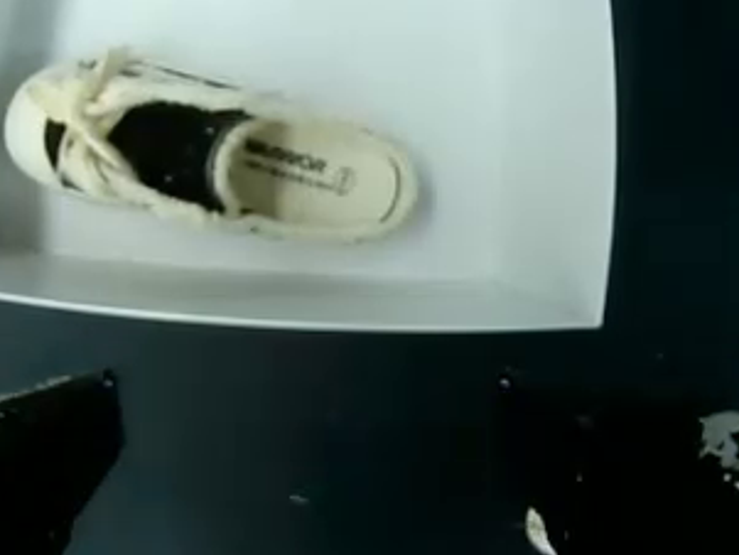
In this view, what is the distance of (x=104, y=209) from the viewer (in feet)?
1.049

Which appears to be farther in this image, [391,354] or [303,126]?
[391,354]

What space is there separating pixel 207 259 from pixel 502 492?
0.297 m

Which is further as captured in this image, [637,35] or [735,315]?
[735,315]

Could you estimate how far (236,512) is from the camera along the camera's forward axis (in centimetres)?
36.9

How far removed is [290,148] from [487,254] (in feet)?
0.505

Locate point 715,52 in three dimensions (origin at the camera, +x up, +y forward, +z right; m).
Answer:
(0.188, 0.369, 0.329)

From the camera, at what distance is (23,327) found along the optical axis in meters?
0.323

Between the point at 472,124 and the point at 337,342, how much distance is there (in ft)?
0.579

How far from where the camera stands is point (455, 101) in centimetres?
34.0

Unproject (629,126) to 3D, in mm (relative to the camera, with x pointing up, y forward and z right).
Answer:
(111, 364, 210)

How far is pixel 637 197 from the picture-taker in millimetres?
374

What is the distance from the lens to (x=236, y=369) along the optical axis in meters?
0.350

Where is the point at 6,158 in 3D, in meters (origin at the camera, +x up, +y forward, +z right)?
(0.079, 0.301, -0.261)

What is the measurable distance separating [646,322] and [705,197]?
0.399 feet

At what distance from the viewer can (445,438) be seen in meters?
0.380

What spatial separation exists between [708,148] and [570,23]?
0.788 ft

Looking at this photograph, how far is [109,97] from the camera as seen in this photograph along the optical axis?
0.240 metres

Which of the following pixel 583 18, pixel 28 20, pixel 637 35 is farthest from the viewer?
pixel 637 35

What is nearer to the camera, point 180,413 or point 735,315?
point 180,413

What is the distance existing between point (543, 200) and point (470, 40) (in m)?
0.133

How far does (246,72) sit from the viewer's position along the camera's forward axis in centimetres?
31.7

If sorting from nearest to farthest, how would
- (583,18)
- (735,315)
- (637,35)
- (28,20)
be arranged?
(583,18)
(28,20)
(637,35)
(735,315)
